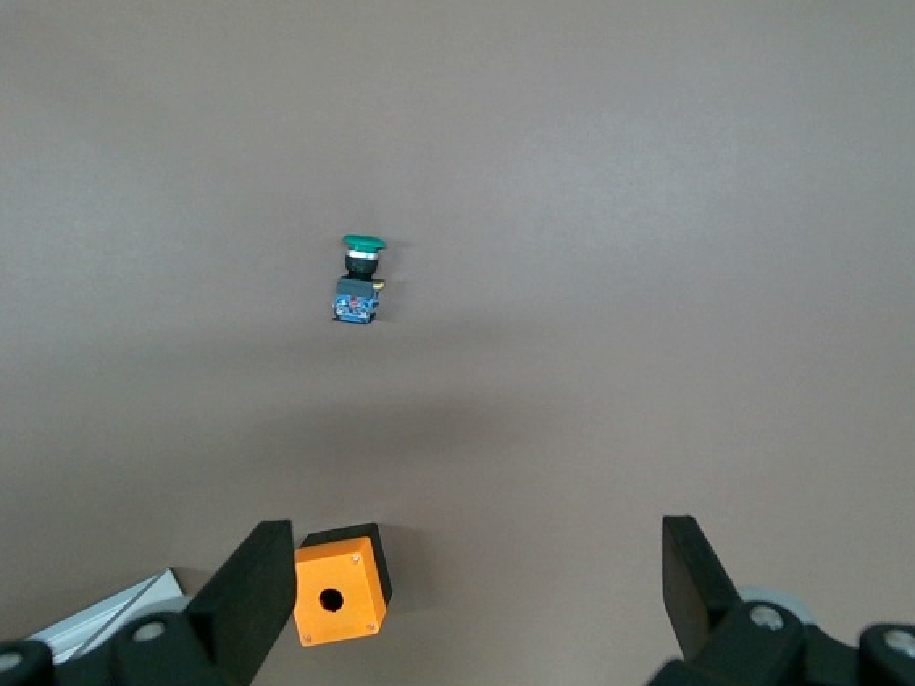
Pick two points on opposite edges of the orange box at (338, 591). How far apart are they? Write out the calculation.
Actual size ≈ 9.2 cm
Endpoints: (329, 535), (347, 640)
Apparent size = √((347 − 329)² + (640 − 535)²) = 107 px
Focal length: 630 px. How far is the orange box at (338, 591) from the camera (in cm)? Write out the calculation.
Distance = focal length × actual size / apparent size = 630 × 9.2 / 107 = 54.2 cm
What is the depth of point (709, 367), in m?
0.60
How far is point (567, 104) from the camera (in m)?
0.57
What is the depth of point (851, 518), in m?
0.61
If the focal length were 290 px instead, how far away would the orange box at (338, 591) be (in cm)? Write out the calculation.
Distance = focal length × actual size / apparent size = 290 × 9.2 / 107 = 24.9 cm
